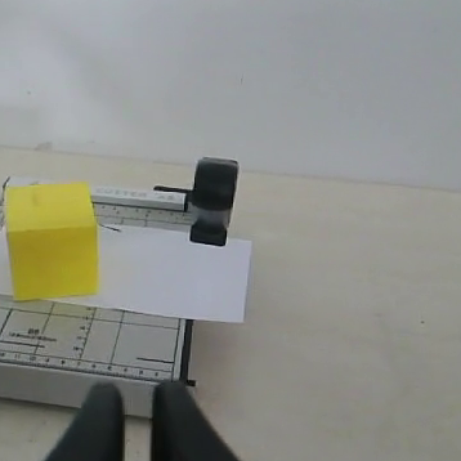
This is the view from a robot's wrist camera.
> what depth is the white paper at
0.478 m
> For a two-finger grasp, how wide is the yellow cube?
0.060 m
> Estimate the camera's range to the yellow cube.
0.429 m
